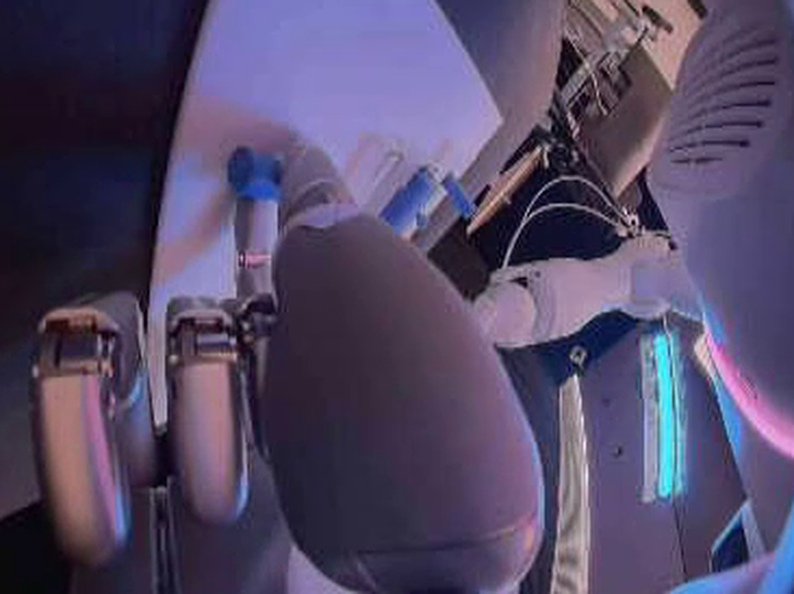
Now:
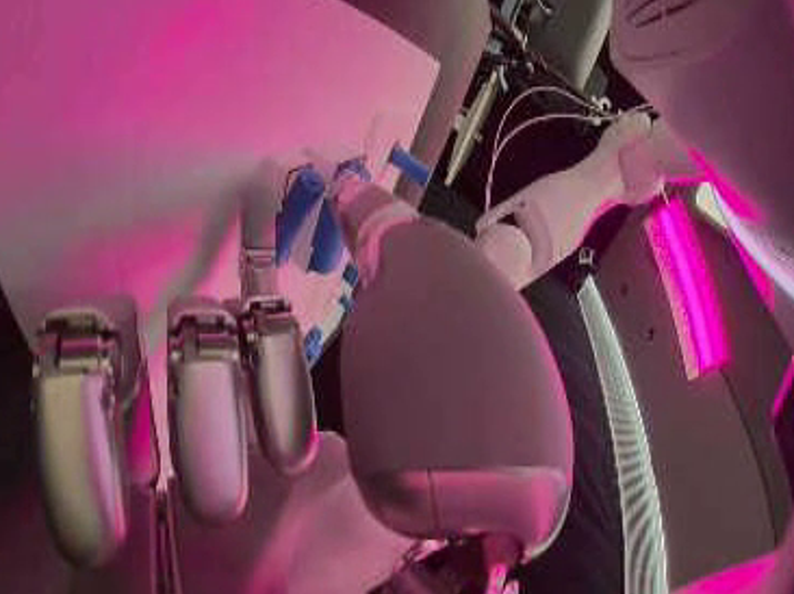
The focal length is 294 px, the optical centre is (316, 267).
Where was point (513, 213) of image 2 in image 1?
[526, 278]
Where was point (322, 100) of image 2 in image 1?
[420, 108]
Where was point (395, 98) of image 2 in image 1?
[463, 132]
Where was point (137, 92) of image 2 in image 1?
[331, 34]
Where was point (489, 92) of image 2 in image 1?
[528, 163]
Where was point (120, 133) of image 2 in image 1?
[308, 56]
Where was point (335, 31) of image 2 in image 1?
[447, 60]
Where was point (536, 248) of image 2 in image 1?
[541, 317]
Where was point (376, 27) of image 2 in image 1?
[472, 69]
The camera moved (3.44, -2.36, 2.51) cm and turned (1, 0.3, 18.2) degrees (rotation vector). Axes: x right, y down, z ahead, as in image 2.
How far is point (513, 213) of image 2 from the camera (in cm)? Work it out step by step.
In image 1: (526, 278)
Lens distortion: too large to triangulate
Depth by eye ≈ 38.6 cm
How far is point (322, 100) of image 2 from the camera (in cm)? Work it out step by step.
In image 1: (420, 108)
Lens distortion: too large to triangulate
Depth by eye ≈ 14.7 cm
